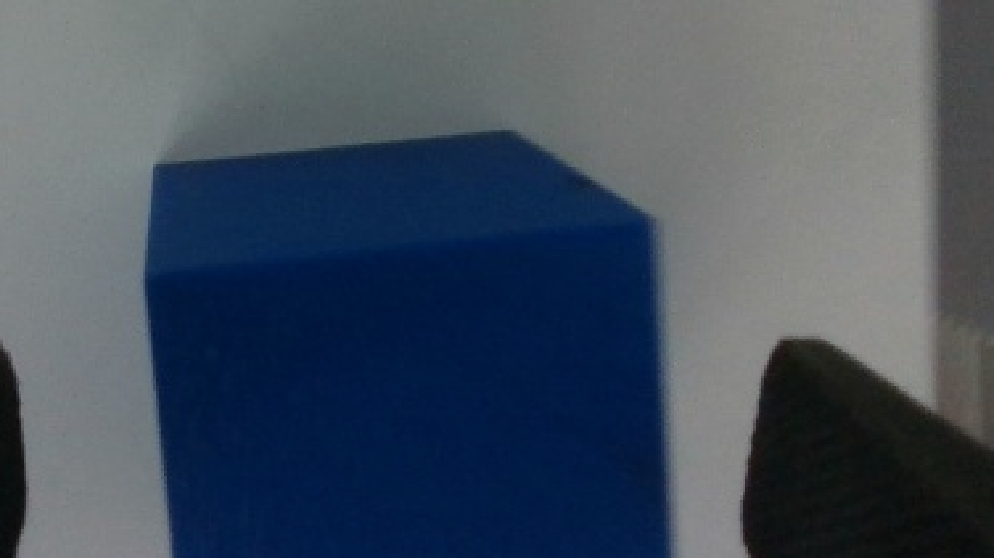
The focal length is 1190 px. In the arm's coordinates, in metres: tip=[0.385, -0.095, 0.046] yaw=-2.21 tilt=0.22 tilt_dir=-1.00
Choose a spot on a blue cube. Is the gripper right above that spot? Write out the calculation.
Blue cube: at (400, 360)
Going straight down, the gripper lands at: (387, 432)
Offset right in the picture ≈ 0.000 m
Offset up in the picture ≈ 0.008 m
Picture right, in the arm's axes = (cos(yaw), sin(yaw)) = (cos(-2.21), sin(-2.21)) = (-0.597, -0.803)
Picture up, in the arm's axes = (-sin(yaw), cos(yaw)) = (0.803, -0.597)
Move = offset right * picture right + offset up * picture up = 0.000 * (-0.597, -0.803) + 0.008 * (0.803, -0.597) = (0.006, -0.005) m
Target = tip + move = (0.385, -0.095) + (0.006, -0.005) = (0.391, -0.100) m
Length of the move = sqrt(0.006^2 + (-0.005)^2) = 0.008 m
Lined up (within 0.02 m)? 0.008 < 0.02, so yes
